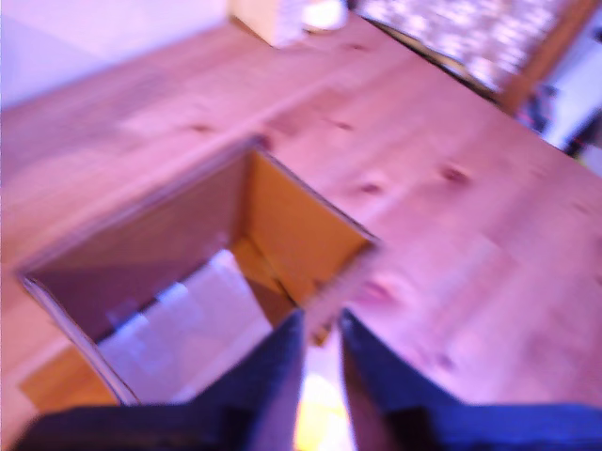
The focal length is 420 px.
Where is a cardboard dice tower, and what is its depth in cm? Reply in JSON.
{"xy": [170, 287], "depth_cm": 35.0}
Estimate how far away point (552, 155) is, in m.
0.546
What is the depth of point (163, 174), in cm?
44.9
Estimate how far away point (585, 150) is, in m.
1.112
